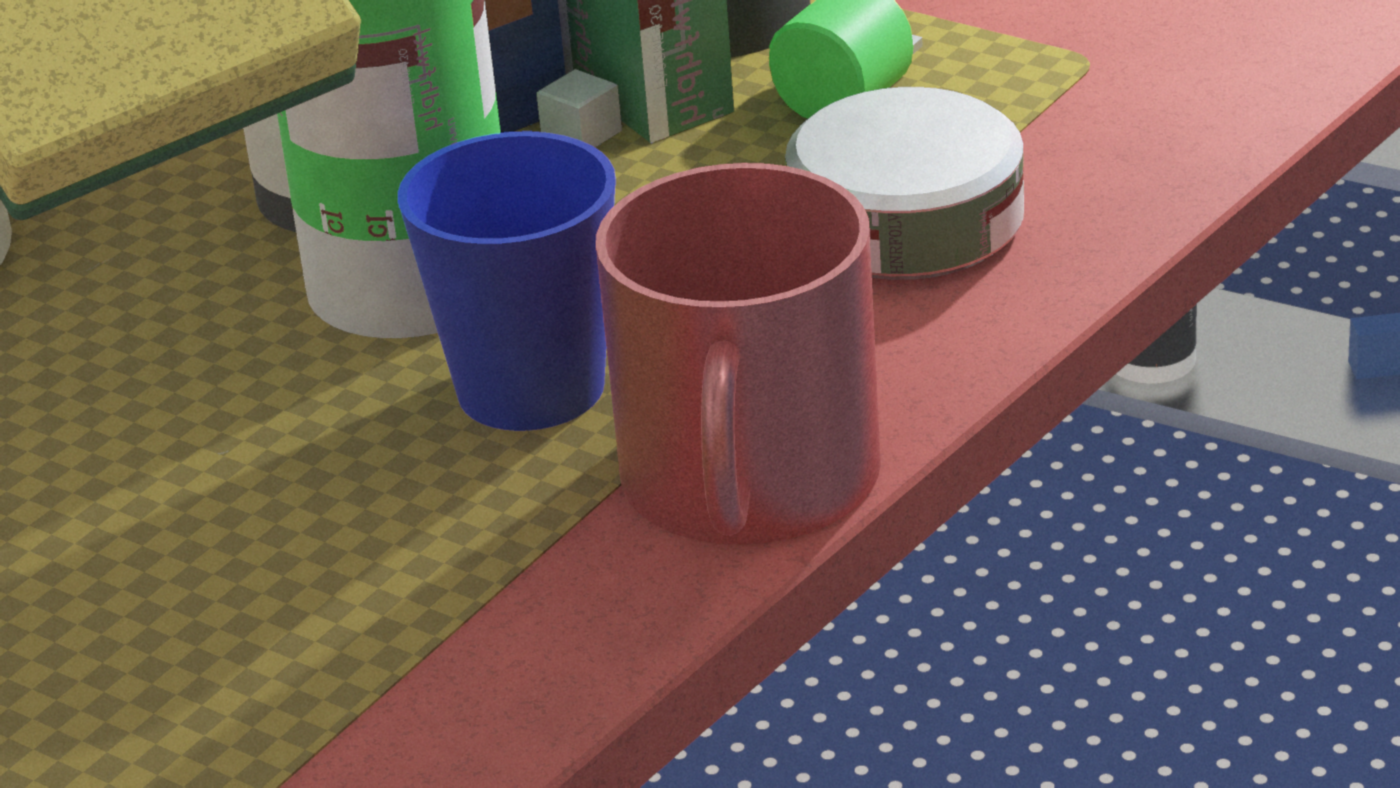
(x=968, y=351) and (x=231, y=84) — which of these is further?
(x=968, y=351)

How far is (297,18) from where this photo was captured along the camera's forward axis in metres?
0.780

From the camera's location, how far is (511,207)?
3.612 ft

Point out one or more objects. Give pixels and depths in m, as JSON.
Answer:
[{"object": "mug", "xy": [743, 374], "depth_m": 0.989}, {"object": "charger", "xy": [840, 52], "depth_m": 1.218}]

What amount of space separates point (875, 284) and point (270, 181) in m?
0.230

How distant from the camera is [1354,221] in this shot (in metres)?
2.728

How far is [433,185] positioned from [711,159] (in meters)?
0.174

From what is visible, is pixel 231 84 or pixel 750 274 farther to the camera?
pixel 750 274

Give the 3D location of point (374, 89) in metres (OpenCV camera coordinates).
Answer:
(-0.109, -0.102, 1.084)

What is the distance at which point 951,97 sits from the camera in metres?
1.183

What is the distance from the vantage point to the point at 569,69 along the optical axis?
1.280 metres

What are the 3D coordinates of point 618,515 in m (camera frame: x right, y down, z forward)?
(-0.026, 0.039, 1.045)

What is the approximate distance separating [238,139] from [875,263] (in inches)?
10.94

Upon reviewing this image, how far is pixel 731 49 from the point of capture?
50.86 inches

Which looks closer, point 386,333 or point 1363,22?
point 386,333

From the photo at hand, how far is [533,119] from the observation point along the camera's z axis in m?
1.258

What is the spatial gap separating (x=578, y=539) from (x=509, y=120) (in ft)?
0.873

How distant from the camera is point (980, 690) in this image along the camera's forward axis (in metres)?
2.255
